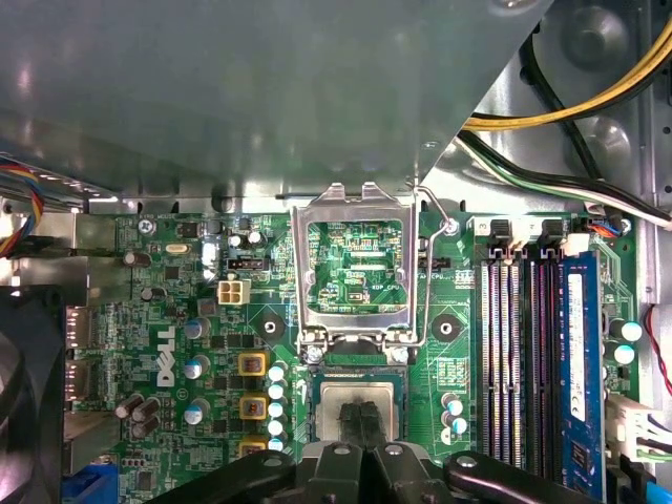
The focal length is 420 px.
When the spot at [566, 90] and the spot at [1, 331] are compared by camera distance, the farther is the spot at [566, 90].
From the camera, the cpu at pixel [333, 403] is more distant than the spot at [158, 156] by 45 millimeters.
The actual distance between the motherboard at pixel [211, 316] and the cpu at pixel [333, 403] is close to 64 millimeters.
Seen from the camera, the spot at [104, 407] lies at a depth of 180 millimeters.
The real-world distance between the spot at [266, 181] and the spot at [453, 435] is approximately 130 millimeters.
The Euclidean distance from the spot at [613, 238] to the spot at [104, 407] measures 232 millimeters.
